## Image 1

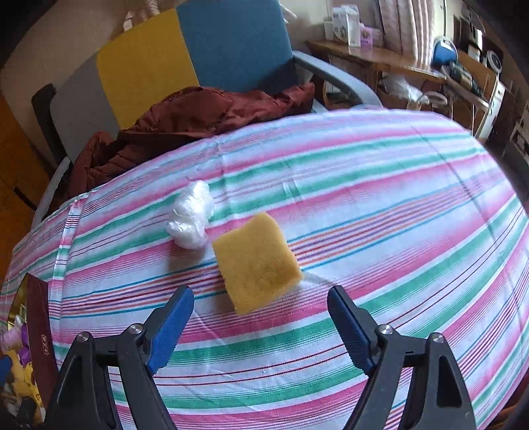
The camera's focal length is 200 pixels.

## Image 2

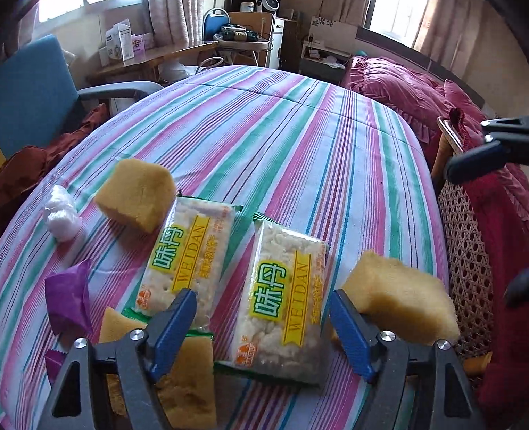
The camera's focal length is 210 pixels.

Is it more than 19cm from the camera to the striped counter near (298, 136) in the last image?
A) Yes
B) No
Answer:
A
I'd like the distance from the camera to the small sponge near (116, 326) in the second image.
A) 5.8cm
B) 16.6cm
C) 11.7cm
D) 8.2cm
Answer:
D
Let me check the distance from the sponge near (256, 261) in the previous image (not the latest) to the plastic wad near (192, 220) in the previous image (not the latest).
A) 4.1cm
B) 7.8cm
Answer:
B
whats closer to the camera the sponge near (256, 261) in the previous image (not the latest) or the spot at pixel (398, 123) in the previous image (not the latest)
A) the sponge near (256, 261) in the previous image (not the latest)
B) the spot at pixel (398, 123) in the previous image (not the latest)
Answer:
A
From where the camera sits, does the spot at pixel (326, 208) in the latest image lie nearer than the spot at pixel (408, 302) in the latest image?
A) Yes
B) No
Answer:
B
